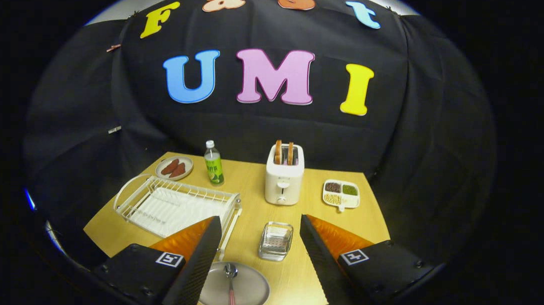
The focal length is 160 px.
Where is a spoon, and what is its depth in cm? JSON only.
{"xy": [230, 270], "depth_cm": 30.7}
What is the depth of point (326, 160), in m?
0.86
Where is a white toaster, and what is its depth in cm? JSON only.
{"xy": [283, 175], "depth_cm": 48.5}
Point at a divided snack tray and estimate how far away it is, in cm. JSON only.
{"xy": [341, 193], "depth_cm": 57.8}
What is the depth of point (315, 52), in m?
0.57
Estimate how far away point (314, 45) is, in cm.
55.2
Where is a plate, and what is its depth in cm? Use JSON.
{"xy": [184, 159], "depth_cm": 78.6}
